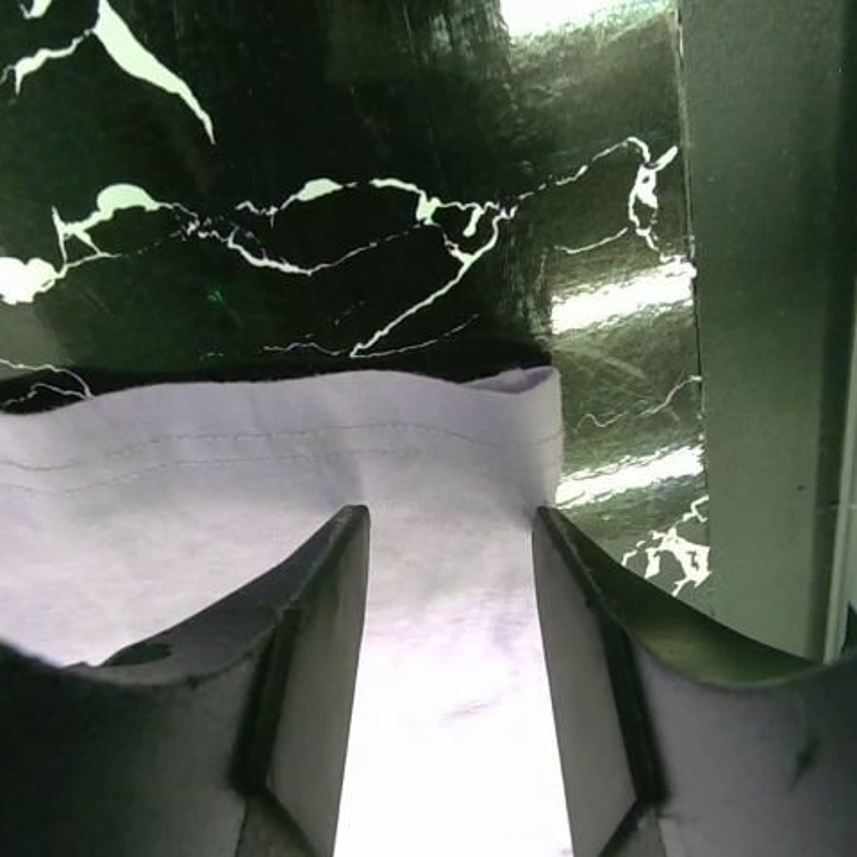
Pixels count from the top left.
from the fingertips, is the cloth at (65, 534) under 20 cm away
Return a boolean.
true

